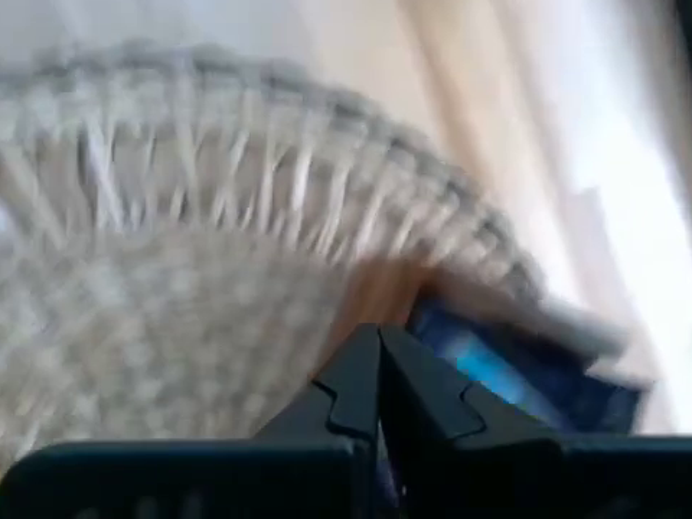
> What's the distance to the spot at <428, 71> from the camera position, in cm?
~20.0 cm
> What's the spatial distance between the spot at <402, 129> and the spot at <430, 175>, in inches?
~0.9 in
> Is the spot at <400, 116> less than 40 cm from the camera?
yes
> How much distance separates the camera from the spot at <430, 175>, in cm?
~19.8 cm
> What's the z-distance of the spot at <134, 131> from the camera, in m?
~0.165 m
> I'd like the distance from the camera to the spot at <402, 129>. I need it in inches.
~7.7 in
